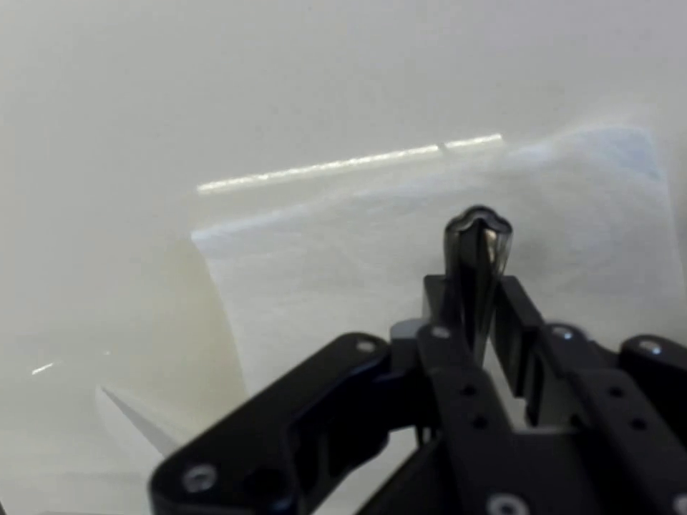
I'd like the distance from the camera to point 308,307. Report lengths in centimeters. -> 22.2 cm
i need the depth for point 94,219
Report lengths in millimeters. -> 246 mm
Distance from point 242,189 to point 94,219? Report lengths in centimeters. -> 7.9 cm
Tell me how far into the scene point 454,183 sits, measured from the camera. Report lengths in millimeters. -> 186 mm
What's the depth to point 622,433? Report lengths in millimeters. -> 84 mm
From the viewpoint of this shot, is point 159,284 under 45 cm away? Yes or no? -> Yes
